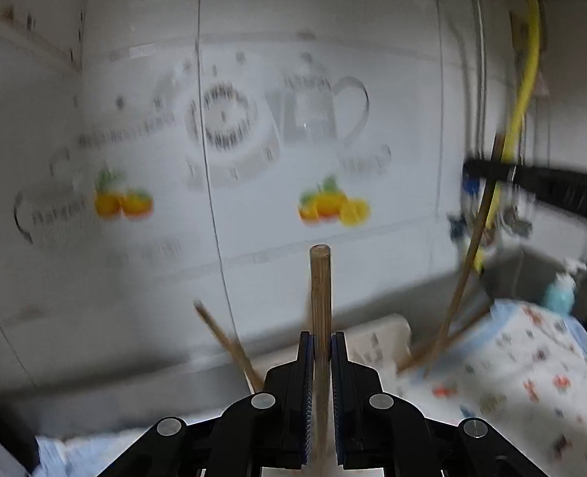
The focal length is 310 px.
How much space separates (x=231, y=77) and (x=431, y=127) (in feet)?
0.927

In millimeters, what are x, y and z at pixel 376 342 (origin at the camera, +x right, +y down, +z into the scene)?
(102, 129, 352)

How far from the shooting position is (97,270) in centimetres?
28.8

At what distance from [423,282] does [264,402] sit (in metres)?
0.466

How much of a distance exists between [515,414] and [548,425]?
0.062 meters

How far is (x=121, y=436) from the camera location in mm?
307

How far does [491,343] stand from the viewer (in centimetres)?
45.5

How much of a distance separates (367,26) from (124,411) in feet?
1.924

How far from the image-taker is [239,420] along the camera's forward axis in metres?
0.069

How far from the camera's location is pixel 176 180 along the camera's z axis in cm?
29.6

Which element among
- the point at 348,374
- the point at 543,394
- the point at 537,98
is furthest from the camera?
the point at 537,98

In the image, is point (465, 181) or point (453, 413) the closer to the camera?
point (453, 413)

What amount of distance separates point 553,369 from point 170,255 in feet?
2.065

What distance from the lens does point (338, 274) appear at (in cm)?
41.1

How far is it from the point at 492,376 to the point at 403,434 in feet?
1.548

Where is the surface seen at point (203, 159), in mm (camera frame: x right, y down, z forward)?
(-94, -82, 299)

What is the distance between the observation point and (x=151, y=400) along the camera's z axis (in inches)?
12.93

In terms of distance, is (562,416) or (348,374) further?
(562,416)

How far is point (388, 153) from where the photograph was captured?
1.236 ft

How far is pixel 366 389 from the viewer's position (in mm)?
83

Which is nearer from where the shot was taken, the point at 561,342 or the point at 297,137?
the point at 297,137

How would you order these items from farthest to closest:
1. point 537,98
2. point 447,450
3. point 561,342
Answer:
point 537,98, point 561,342, point 447,450

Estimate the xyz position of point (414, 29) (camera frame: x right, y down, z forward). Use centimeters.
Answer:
(15.5, -29.3, 32.5)
